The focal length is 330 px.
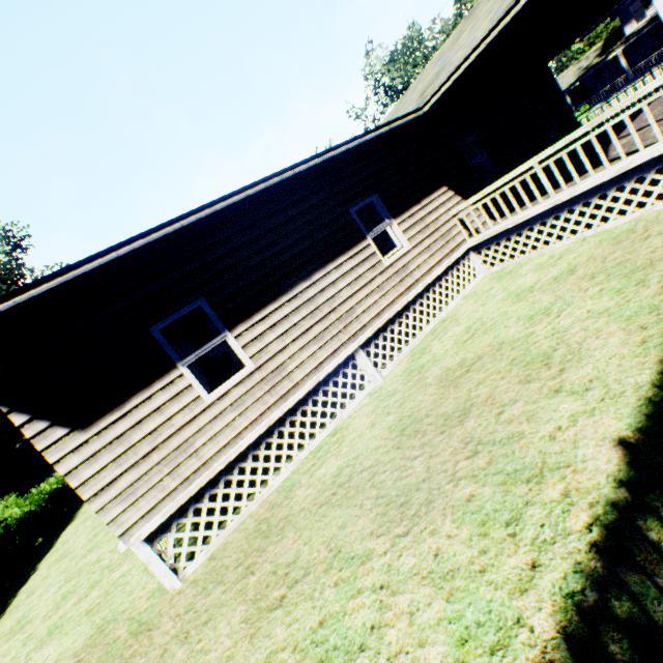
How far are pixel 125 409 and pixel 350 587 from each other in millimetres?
4142

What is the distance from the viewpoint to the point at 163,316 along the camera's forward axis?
18.6ft

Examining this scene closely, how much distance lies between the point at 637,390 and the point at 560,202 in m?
5.83

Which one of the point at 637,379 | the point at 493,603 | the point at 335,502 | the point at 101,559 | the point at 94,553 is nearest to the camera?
the point at 493,603

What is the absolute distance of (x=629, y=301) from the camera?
436 cm

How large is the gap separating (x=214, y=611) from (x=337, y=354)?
4.45 meters

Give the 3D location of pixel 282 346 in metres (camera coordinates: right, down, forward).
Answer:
(-0.97, 0.29, 6.51)

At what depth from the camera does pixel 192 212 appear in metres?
4.88

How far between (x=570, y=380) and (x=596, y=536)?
1.92 metres

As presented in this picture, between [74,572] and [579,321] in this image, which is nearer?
[579,321]

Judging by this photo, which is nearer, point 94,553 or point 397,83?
point 94,553

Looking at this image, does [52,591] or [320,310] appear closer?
[320,310]

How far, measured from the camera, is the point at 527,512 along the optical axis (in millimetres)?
2754

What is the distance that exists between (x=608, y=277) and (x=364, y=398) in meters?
4.74

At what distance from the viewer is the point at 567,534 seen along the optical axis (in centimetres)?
243

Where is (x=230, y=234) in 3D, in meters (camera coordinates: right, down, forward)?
(-1.96, -1.88, 6.43)

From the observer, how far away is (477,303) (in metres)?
7.99

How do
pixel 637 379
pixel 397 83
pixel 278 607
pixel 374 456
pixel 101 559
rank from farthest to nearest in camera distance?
pixel 397 83 → pixel 101 559 → pixel 374 456 → pixel 278 607 → pixel 637 379

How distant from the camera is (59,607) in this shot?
751 centimetres

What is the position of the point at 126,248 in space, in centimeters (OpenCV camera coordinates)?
(-277, -113, 448)

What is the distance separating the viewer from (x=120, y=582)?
6617 mm

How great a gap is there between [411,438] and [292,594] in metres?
2.33

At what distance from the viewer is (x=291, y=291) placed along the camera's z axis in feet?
22.3
